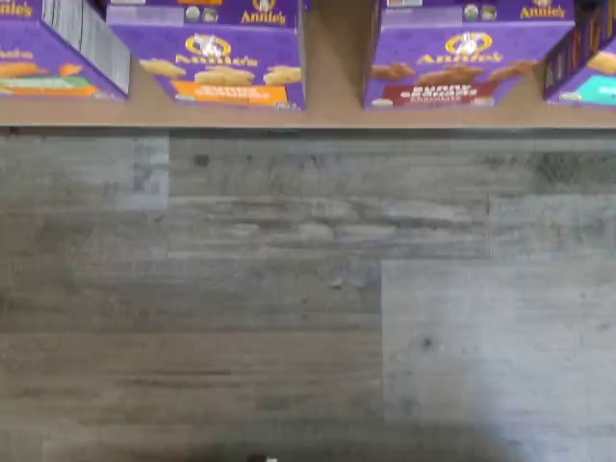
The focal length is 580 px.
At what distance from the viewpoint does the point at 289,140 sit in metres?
0.681

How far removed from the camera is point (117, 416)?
66.5 cm

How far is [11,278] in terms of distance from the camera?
676 millimetres

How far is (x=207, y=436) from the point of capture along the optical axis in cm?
66.2

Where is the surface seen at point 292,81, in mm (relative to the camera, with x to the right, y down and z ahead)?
(-22, -143, 518)

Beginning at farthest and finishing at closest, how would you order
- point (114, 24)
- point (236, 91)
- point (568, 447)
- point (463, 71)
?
point (568, 447) > point (236, 91) > point (463, 71) > point (114, 24)

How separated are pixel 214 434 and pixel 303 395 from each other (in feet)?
0.363

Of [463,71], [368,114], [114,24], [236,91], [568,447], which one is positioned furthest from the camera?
[568,447]

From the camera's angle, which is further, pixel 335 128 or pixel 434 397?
pixel 434 397

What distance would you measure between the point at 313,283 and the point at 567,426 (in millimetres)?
328

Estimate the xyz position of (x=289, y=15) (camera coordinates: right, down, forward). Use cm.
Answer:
(-1.9, -16.0, 41.4)

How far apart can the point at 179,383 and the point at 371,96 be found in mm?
382

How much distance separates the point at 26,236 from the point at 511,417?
0.593 meters

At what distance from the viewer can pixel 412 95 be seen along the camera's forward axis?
1.846 feet

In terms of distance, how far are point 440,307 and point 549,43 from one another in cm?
31.9

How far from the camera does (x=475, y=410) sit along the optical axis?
66.0 cm

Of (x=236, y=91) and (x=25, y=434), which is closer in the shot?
(x=236, y=91)

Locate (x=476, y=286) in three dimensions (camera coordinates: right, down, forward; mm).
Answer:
(184, 51, 668)

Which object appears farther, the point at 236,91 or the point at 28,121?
the point at 28,121

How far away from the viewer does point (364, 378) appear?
66.3 centimetres

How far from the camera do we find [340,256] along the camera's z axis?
67.2 cm

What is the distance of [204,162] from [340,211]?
169 mm

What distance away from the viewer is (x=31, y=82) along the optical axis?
548 millimetres
